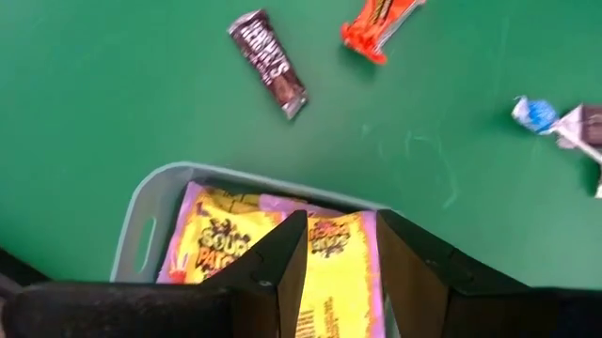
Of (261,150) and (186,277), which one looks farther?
(261,150)

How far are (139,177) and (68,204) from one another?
0.055 metres

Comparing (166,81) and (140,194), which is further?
(166,81)

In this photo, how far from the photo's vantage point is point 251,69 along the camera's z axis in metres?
0.222

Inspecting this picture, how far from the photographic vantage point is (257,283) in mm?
58

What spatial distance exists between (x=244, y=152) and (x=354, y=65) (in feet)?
0.337

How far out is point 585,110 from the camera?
0.215 metres

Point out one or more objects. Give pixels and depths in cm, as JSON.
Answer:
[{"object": "pale bin", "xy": [141, 230], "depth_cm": 17.1}]

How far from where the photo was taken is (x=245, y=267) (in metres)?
0.064

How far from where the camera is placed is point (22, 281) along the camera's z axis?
0.202 metres

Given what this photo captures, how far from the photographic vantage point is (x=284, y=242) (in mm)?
77

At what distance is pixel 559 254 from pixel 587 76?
134mm

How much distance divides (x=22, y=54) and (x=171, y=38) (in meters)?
0.110

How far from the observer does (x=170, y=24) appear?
0.223 metres

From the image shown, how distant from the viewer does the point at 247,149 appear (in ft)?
0.723

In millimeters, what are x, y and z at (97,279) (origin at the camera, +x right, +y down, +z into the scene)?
(-148, 77, 216)

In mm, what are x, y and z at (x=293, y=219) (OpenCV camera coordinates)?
(-3, 15, 94)
